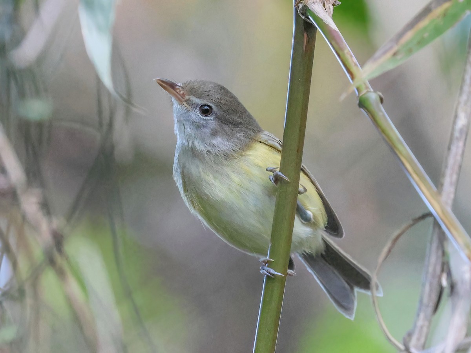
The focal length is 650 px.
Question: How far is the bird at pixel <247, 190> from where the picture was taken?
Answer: Seen from the camera, the bird at pixel <247, 190> lies at a depth of 22 centimetres.

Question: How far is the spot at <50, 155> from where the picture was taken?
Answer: Seen from the camera, the spot at <50, 155> lies at a depth of 25 centimetres.

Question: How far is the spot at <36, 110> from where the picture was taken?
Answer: Seen from the camera, the spot at <36, 110> lies at a depth of 25 centimetres.

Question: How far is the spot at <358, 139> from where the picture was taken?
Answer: Seen from the camera, the spot at <358, 139> lies at a depth of 26 centimetres.

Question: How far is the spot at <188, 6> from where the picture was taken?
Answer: Seen from the camera, the spot at <188, 6> lies at a depth of 25 centimetres.

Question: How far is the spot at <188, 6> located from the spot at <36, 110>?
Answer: The 3D distance between the spot at <188, 6> and the spot at <36, 110> comes to 7 centimetres.

